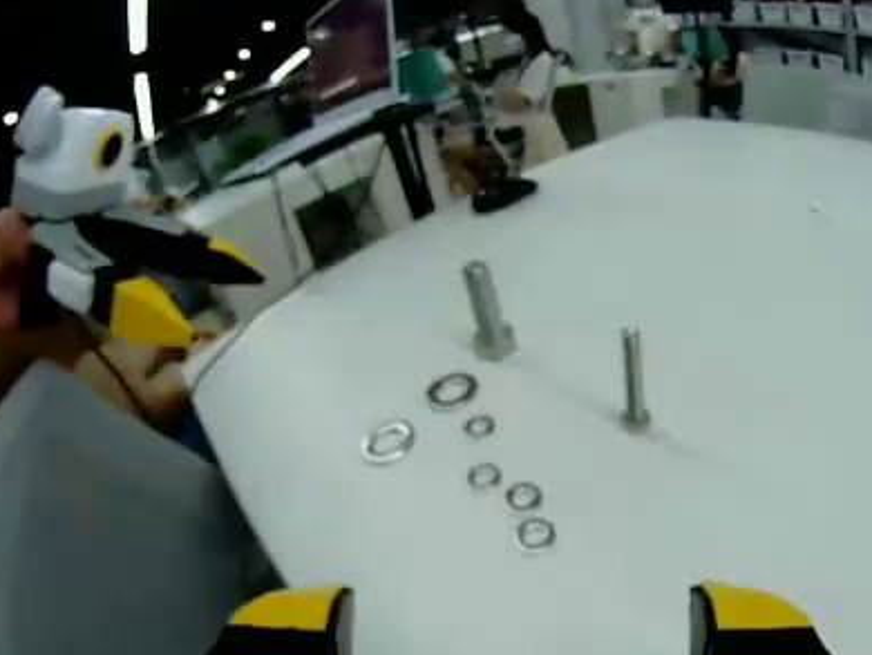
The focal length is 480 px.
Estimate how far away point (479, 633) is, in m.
0.180
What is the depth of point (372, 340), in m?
0.400
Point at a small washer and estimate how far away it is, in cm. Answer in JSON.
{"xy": [522, 495], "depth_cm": 23.5}
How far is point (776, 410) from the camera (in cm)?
23.2
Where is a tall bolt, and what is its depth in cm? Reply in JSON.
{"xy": [493, 334], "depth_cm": 32.8}
